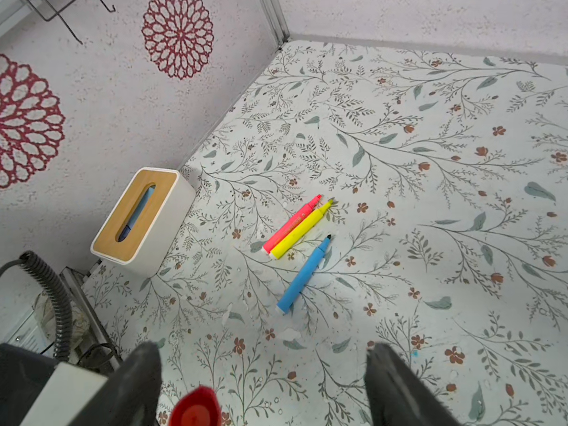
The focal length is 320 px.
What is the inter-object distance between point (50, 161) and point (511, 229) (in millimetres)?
721

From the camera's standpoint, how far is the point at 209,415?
10.5cm

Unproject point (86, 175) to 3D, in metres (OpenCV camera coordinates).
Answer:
(-0.396, -0.071, 0.612)

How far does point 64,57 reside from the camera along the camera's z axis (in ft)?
1.657

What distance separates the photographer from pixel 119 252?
0.532 metres

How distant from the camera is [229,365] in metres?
0.439

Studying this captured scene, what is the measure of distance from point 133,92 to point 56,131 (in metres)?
0.157

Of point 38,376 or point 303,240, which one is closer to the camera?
point 38,376

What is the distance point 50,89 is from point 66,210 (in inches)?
8.65

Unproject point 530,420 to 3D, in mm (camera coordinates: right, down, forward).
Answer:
(218, 172, 320)

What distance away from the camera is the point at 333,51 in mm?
684

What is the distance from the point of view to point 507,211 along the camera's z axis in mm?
408

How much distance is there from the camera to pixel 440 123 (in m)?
0.500

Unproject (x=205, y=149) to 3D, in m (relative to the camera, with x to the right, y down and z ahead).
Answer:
(-0.173, -0.130, 0.677)

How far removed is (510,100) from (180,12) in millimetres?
611

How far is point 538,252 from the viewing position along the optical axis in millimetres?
378

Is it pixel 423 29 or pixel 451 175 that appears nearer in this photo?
pixel 451 175

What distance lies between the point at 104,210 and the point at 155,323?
29.2 cm

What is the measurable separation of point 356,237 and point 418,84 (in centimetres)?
28.9

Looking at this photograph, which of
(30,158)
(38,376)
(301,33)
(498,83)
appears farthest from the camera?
(301,33)

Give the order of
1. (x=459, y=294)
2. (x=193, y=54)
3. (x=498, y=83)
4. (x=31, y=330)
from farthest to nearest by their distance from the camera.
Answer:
(x=193, y=54)
(x=31, y=330)
(x=498, y=83)
(x=459, y=294)

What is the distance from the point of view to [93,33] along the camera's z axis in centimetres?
52.2

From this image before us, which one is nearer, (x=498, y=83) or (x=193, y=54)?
(x=498, y=83)
